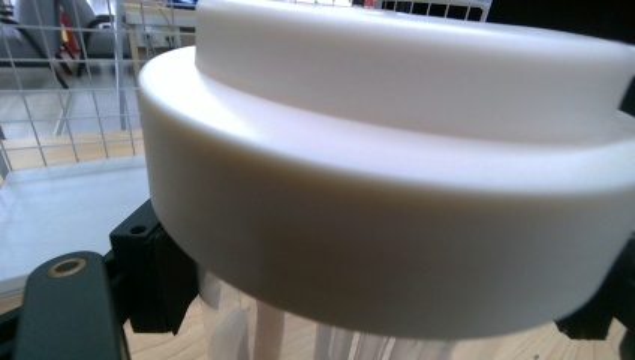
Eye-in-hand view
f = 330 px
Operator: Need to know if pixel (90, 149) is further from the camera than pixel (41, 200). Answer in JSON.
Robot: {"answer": true}
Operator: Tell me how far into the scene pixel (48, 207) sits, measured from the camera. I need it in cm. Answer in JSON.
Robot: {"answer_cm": 26.4}
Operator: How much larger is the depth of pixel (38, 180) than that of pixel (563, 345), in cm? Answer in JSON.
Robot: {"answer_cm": 8.1}
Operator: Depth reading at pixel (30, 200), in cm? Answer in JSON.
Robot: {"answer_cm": 26.9}
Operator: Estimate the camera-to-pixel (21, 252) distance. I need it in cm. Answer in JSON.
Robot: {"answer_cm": 22.2}
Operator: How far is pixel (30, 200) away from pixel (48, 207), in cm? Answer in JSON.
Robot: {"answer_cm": 2.1}
